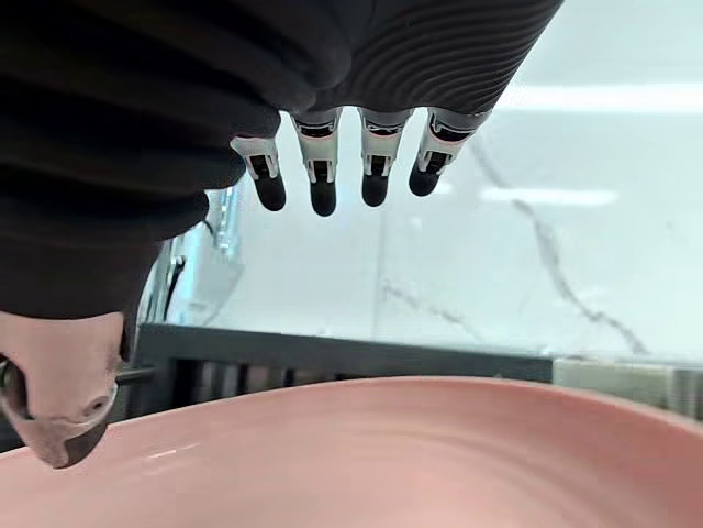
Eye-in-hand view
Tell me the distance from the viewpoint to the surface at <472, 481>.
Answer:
roughly 119 millimetres
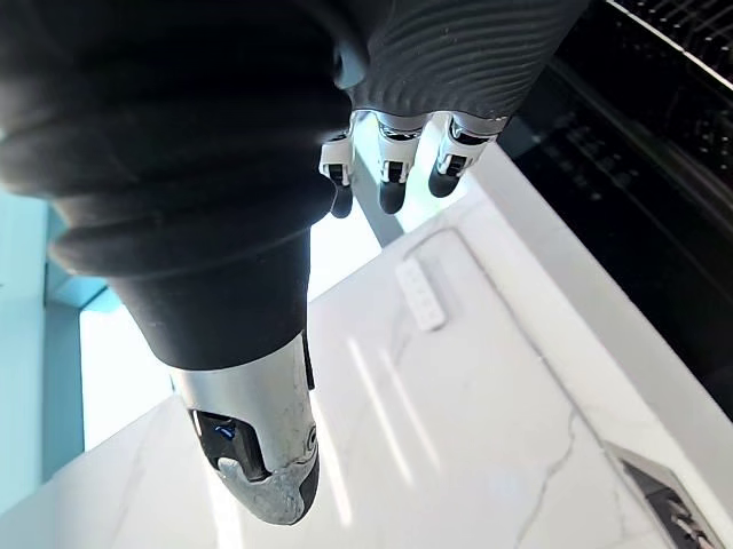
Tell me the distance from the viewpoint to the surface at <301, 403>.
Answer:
roughly 74 millimetres
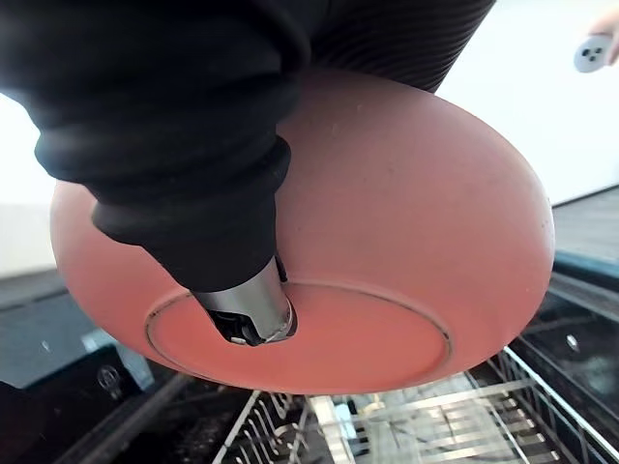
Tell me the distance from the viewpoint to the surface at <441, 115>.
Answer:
roughly 84 millimetres
